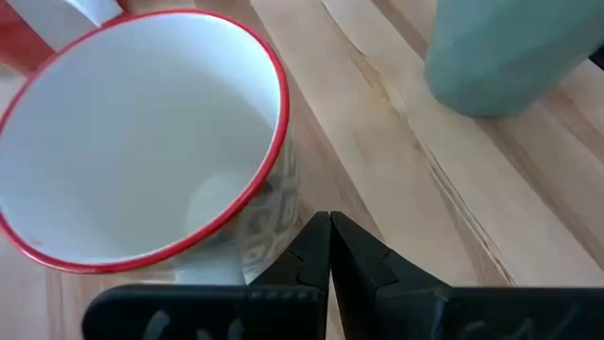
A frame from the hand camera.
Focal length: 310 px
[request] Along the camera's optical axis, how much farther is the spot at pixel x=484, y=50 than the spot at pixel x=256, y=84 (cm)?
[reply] 4.3 cm.
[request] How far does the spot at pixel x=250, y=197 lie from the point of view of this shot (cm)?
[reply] About 7.2 cm.
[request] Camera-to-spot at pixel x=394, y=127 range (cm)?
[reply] Somewhere near 19.4 cm.
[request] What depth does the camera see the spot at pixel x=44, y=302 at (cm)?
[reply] 16.9 cm or so.
